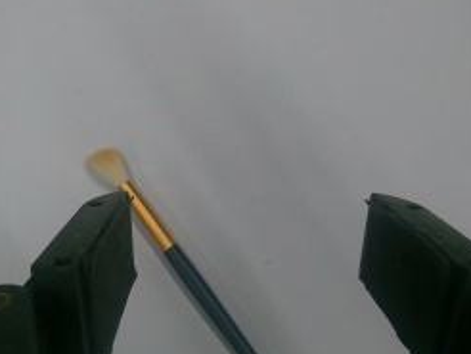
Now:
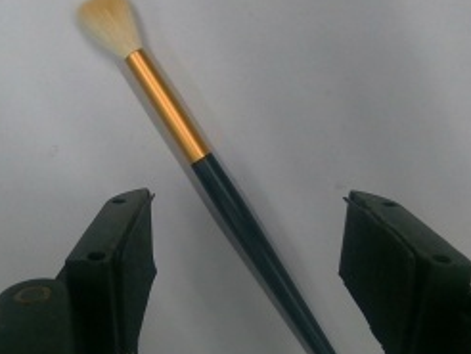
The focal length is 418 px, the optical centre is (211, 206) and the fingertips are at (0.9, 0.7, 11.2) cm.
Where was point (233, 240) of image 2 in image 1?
[196, 304]
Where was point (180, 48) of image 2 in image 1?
[154, 179]
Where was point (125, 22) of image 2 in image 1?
[118, 165]
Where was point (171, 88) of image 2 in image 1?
[149, 205]
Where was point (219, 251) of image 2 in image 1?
[185, 314]
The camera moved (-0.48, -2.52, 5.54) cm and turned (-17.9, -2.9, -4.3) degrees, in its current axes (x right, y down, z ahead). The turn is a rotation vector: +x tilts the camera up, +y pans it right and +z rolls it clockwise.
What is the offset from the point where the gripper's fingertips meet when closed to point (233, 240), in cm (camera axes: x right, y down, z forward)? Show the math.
In image 1: (196, 304)
Lens distortion: small
Without the rotation = (196, 304) rotated by (17.9, 2.9, 4.3) degrees = (215, 171)
Disparity in y = 171 − 240 = -69 px
Pixels from centre = 171 − 206 = -35 px
Depth = (focal length × move down − pixels from centre × move ahead) ÷ disparity = (418 × (-2.52) − (-35) × 5.54) ÷ (-69) = (-1053.36 − (-193.9)) ÷ (-69) = -859.46 ÷ (-69) = 12.5 cm
Right of the camera = (x − centre x) × depth ÷ focal length = (233 − 211) × 12.5 ÷ 418 = 0.7 cm
Down from the camera = (y − centre y) × depth ÷ focal length = (240 − 206) × 12.5 ÷ 418 = 1.0 cm
Offset = (right, down, depth) − fingertips = (0.7, 1.0, 12.5) − (0.9, 0.7, 11.2) = (-0.2, 0.3, 1.3) cm
If I closed now, would that point be between the fingertips? maybe
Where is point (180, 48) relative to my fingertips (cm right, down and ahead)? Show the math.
In image 1: (154, 179)
Lens distortion: small, but the point shifts too little to triangulate reliably
Estimated depth ≈ 12.3 cm
Right of the camera = (x − centre x) × depth ÷ focal length = (180 − 211) × 12.3 ÷ 418 = -0.9 cm
Down from the camera = (y − centre y) × depth ÷ focal length = (48 − 206) × 12.3 ÷ 418 = -4.6 cm
Offset = (right, down, depth) − fingertips = (-0.9, -4.6, 12.3) − (0.9, 0.7, 11.2) = (-1.8, -5.3, 1.1) cm
If I closed now, would that point be between the fingertips? no
